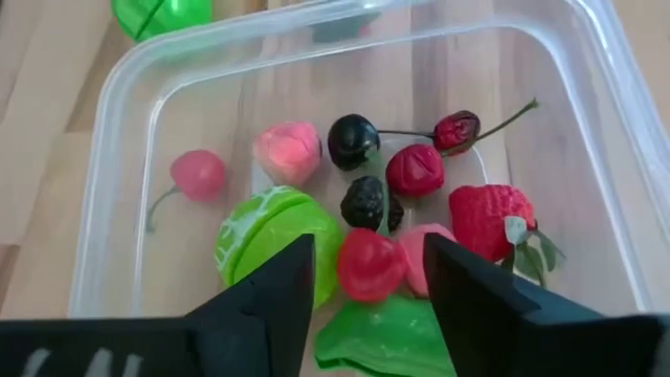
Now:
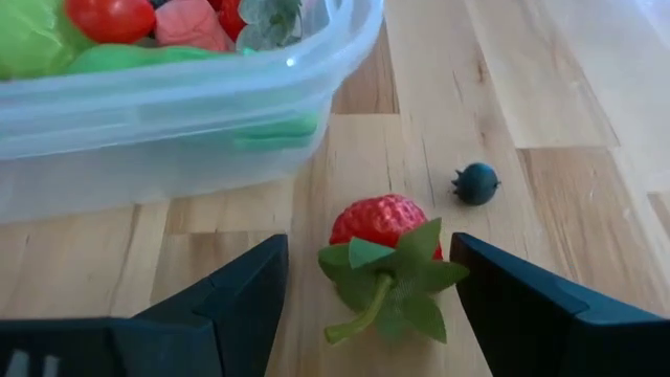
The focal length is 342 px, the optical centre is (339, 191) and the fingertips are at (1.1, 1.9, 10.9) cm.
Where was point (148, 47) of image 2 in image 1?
[409, 298]
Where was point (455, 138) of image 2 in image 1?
out of view
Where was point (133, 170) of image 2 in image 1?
out of view
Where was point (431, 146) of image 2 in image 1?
out of view
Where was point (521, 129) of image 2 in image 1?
out of view
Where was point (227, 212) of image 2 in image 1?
out of view
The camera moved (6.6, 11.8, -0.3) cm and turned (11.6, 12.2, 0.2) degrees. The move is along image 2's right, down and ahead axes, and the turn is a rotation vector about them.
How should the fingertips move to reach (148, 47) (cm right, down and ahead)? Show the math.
Same point in image 1: (409, 298)
Lens distortion: small
Corrected for the turn = (409, 298) rotated by (-11.6, -12.2, -0.2) degrees = (338, 377)
Parallax in y = 377 − 47 = 330 px
Pixels from centre = 377 − 191 = 186 px
Depth = (focal length × move down − pixels from centre × move ahead) / parallax = (342 × 11.8 − 186 × (-0.3)) / 330 = (4035.6 − (-55.8)) / 330 = 4091.4 / 330 = 12.4 cm
Right of the camera = (x − centre x) × depth / focal length = (148 − 339) × 12.4 / 342 = -6.9 cm
Down from the camera = (y − centre y) × depth / focal length = (47 − 191) × 12.4 / 342 = -5.2 cm
Offset = (right, down, depth) − fingertips = (-6.9, -5.2, 12.4) − (1.1, 1.9, 10.9) = (-8.0, -7.1, 1.5) cm
Would the fingertips close on that exact spot? no
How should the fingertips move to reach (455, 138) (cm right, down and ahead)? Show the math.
Same point in image 1: out of view, so can't triangulate
Estimated depth ≈ 13.6 cm
Right of the camera = (x − centre x) × depth / focal length = (455 − 339) × 13.6 / 342 = 4.6 cm
Down from the camera = (y − centre y) × depth / focal length = (138 − 191) × 13.6 / 342 = -2.1 cm
Offset = (right, down, depth) − fingertips = (4.6, -2.1, 13.6) − (1.1, 1.9, 10.9) = (3.5, -4.0, 2.7) cm
Would the fingertips close on that exact spot? no
